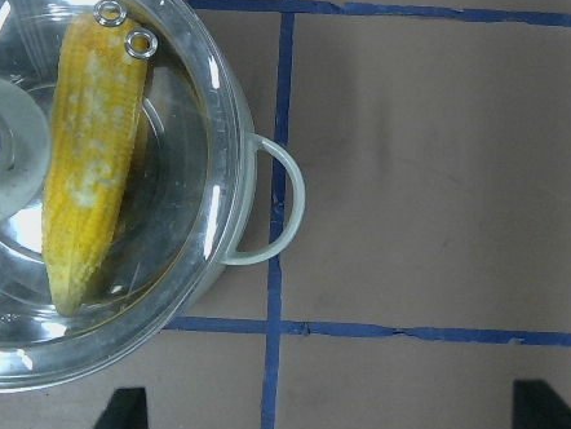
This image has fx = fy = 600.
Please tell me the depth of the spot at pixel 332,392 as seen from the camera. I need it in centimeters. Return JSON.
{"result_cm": 44.2}
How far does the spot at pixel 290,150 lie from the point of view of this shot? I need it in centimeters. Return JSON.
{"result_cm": 43.7}
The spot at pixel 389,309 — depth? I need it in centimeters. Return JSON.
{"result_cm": 44.1}
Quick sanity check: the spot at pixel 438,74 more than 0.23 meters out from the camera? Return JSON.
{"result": true}
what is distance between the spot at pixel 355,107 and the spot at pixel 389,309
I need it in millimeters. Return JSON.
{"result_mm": 149}
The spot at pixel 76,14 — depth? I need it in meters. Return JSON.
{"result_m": 0.348}
